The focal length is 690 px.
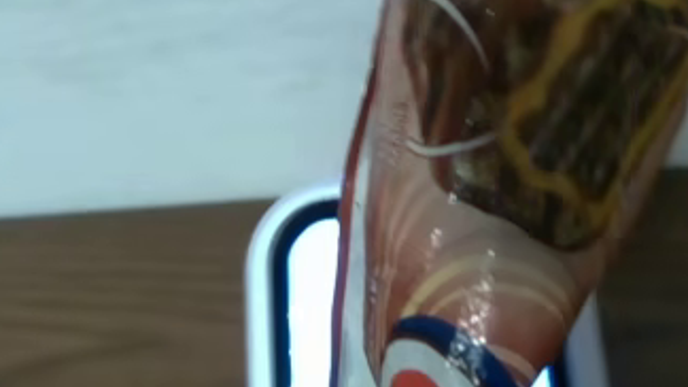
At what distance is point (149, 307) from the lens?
293mm

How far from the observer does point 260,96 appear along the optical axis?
23.1cm

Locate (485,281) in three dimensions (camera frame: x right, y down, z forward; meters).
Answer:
(0.014, 0.009, 0.066)

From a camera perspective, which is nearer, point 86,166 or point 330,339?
point 330,339

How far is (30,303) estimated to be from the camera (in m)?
0.314

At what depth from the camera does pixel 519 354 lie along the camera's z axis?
6.5 cm

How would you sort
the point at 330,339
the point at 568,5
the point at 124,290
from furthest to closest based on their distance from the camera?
the point at 124,290 > the point at 330,339 > the point at 568,5

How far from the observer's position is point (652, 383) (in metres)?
0.213

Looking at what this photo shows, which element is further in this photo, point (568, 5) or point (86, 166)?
point (86, 166)

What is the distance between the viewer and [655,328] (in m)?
0.222

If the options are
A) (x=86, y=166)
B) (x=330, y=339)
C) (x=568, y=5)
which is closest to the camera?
(x=568, y=5)

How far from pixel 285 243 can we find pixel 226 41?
0.069m

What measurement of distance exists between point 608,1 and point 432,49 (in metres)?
0.019

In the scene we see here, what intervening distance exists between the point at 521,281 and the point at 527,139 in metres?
0.014

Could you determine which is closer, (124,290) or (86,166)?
(86,166)

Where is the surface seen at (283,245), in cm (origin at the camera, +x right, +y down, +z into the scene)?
(-1.5, 1.4, 18.1)

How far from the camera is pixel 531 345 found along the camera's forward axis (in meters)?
0.065

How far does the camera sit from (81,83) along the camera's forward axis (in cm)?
23.7

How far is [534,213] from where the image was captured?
0.065 m

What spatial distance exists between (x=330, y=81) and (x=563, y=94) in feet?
0.519

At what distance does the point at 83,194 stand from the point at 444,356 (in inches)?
9.97

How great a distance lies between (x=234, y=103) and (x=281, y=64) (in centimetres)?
2.6

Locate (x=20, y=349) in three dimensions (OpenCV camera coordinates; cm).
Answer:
(-13.3, 6.5, 30.1)
